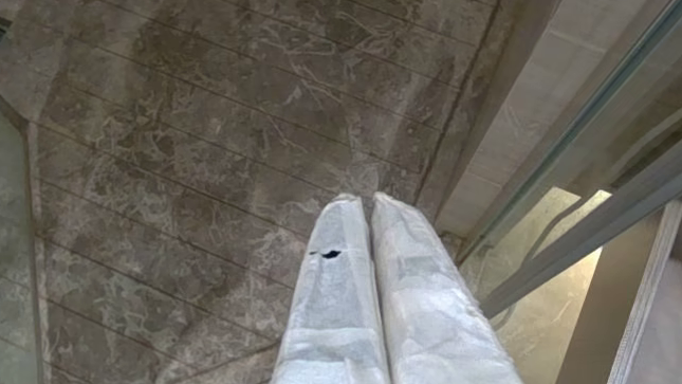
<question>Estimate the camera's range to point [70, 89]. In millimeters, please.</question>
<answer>Looks like 1035 mm.</answer>
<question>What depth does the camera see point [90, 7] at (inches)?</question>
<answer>The camera is 42.9 in from point [90, 7].</answer>
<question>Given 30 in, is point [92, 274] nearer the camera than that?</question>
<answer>No.</answer>
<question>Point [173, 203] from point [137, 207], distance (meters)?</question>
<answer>My estimate is 0.051 m.</answer>
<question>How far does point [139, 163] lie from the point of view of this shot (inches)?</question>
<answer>I'd estimate 39.4 in.</answer>
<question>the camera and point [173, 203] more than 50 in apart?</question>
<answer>No.</answer>
